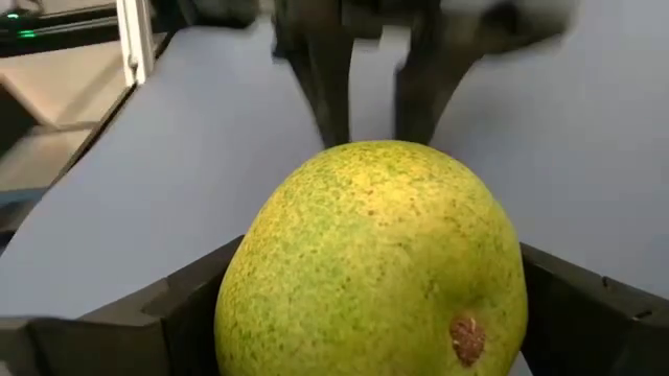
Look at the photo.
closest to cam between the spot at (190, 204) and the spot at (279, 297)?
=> the spot at (279, 297)
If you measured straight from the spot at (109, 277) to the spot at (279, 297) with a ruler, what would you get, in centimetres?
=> around 15.4 cm
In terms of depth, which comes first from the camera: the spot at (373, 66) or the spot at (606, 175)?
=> the spot at (606, 175)
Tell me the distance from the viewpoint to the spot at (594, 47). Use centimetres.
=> around 22.2 cm
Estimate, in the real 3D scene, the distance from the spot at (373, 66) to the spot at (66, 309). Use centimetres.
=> around 24.2 cm
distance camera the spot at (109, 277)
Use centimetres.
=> around 17.1 cm
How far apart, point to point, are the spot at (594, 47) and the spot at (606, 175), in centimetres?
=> around 12.2 cm
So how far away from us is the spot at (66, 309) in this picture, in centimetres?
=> around 16.3 cm
